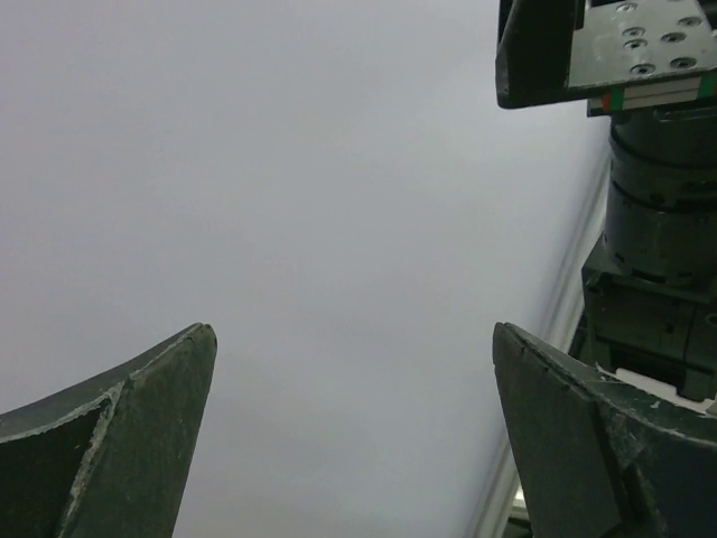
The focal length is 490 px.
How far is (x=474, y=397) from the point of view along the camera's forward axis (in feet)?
2.06

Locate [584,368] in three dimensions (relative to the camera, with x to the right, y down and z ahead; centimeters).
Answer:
(4.8, 2.1, 10.4)

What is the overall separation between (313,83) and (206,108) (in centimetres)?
10.9

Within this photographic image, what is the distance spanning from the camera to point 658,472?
0.07 meters

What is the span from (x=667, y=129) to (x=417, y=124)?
38.6 cm

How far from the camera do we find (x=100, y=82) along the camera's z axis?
0.41 metres

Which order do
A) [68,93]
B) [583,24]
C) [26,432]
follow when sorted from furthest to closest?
[68,93] → [583,24] → [26,432]

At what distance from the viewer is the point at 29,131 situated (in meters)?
0.39

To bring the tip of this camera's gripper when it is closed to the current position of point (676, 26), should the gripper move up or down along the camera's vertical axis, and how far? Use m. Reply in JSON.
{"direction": "up", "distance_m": 0.092}

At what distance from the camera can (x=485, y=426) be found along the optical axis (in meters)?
0.64

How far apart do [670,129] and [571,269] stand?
52.0 centimetres

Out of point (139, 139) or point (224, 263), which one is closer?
point (139, 139)

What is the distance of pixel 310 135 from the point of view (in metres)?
0.49

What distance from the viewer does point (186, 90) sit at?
0.44m

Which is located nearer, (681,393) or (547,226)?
(681,393)

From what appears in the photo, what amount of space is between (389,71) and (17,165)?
0.36m

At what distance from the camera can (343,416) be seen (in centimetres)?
55.0

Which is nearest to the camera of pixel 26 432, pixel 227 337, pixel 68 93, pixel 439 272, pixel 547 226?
pixel 26 432

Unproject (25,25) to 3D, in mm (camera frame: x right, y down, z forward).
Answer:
(-269, -197, 382)

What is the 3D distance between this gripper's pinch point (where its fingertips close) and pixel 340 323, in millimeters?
386

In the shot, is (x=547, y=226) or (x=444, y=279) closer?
(x=444, y=279)

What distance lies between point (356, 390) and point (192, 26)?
0.41 meters

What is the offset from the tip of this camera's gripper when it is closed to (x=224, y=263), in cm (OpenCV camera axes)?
(-12.9, -2.4, 32.3)

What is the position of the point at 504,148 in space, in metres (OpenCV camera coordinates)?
(0.179, -0.148, 0.597)

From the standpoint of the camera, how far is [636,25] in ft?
0.49

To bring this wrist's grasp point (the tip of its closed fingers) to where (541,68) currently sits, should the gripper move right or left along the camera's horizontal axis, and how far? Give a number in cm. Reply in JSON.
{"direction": "right", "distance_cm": 5.6}

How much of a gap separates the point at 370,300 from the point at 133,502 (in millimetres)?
456
